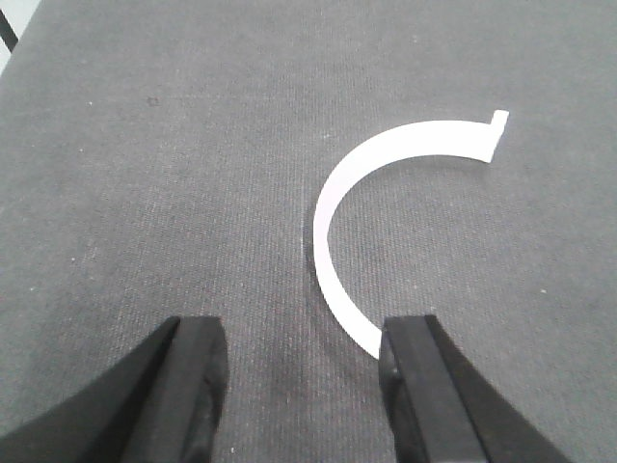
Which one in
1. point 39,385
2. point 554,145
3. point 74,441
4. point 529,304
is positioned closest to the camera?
point 74,441

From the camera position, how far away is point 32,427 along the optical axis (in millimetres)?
70

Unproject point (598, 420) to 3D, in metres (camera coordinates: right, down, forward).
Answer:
(0.144, 0.101, 0.229)

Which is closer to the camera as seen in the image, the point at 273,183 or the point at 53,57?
the point at 273,183

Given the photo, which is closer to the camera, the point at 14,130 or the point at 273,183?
the point at 273,183

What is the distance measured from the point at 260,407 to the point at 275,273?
72 millimetres

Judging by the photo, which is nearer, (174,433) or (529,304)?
(174,433)

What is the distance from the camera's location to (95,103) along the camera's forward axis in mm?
349

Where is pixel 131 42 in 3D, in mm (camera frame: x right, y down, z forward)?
(-134, -134, 386)

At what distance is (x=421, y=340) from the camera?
0.095m

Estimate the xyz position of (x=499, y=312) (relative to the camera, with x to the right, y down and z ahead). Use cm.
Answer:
(10.9, 5.6, 25.9)

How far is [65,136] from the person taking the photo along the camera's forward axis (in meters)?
0.332

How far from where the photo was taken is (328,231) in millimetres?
287

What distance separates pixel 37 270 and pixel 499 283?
26.4cm

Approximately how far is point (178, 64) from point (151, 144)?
8.1cm

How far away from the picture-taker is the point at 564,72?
0.363 metres

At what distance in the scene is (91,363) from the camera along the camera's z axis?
24.6cm

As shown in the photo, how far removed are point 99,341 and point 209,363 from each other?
187 mm

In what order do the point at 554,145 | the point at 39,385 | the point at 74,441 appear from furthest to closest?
the point at 554,145
the point at 39,385
the point at 74,441

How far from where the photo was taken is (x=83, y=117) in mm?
342

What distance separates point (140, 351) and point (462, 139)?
265 mm

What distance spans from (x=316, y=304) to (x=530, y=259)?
12.7 centimetres

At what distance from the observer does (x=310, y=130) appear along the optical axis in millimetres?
331
